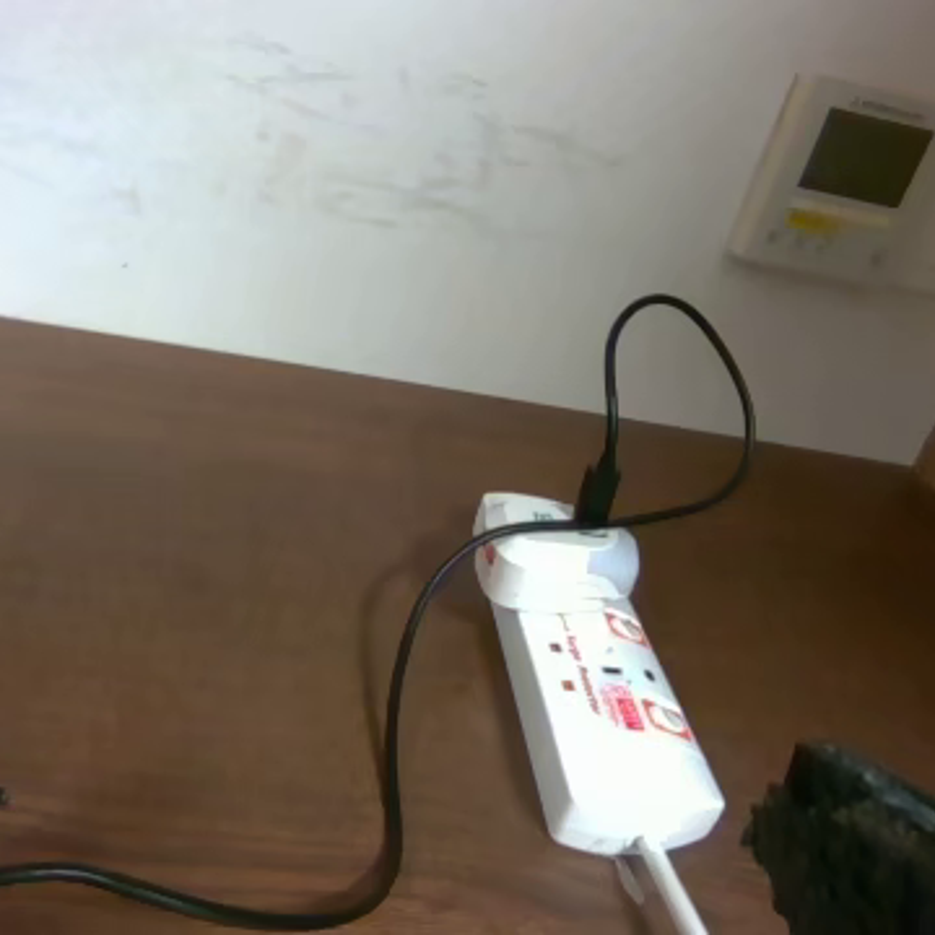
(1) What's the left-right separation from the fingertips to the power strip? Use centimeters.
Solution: 8.6 cm to the right.
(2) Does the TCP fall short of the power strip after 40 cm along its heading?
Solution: Nope.
